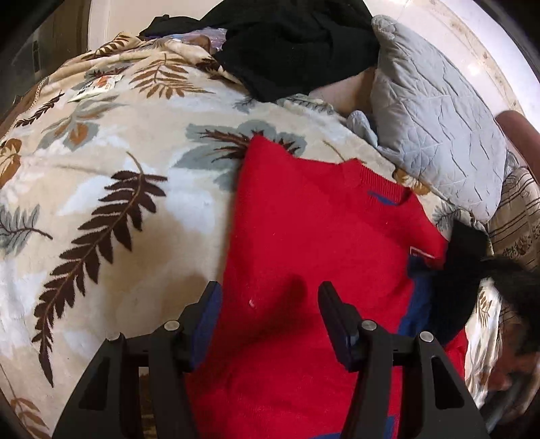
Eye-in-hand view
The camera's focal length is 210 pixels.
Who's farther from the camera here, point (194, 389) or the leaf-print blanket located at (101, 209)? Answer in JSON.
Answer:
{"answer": "leaf-print blanket located at (101, 209)"}
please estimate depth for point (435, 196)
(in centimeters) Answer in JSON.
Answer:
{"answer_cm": 33.7}
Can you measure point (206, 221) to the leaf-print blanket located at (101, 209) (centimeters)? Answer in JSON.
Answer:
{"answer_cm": 9.6}
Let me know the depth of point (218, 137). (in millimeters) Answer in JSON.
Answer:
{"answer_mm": 214}
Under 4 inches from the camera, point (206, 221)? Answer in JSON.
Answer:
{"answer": false}
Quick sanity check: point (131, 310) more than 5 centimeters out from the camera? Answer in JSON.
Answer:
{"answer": true}
